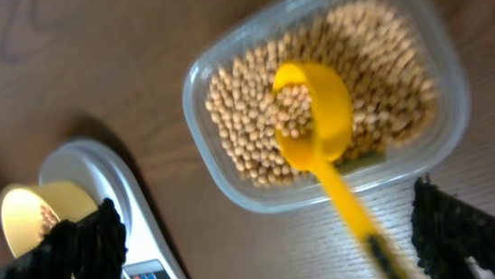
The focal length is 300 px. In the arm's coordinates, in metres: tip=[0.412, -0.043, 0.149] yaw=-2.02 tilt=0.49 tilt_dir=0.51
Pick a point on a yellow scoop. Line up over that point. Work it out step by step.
Yellow scoop: pixel (311, 152)
Where the gripper would land: (318, 150)
Gap right in the picture ≈ -0.005 m
Gap up in the picture ≈ -0.003 m
Picture right, in the arm's axes = (cos(yaw), sin(yaw)) = (cos(-2.02), sin(-2.02)) = (-0.434, -0.901)
Picture up, in the arm's axes = (-sin(yaw), cos(yaw)) = (0.901, -0.434)
Move = gap right × picture right + gap up × picture up = -0.005 × (-0.434, -0.901) + (-0.003) × (0.901, -0.434) = (-0.001, 0.006) m
Goal = tip + move = (0.412, -0.043) + (-0.001, 0.006) = (0.411, -0.037) m
Distance to move = √((-0.001)² + 0.006²) = 0.006 m
Lined up already (within 0.02 m)? 0.006 < 0.02, so yes
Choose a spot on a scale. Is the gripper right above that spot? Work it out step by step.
Scale: pixel (84, 163)
Where the gripper would land: (318, 150)
Gap right in the picture ≈ -0.261 m
Gap up in the picture ≈ -0.053 m
Picture right, in the arm's axes = (cos(yaw), sin(yaw)) = (cos(-2.02), sin(-2.02)) = (-0.434, -0.901)
Picture up, in the arm's axes = (-sin(yaw), cos(yaw)) = (0.901, -0.434)
Move = gap right × picture right + gap up × picture up = -0.261 × (-0.434, -0.901) + (-0.053) × (0.901, -0.434) = (0.066, 0.258) m
Goal = tip + move = (0.412, -0.043) + (0.066, 0.258) = (0.478, 0.215) m
Distance to move = √(0.066² + 0.258²) = 0.266 m
Lined up (within 0.02 m)? 0.266 ≥ 0.02, so no
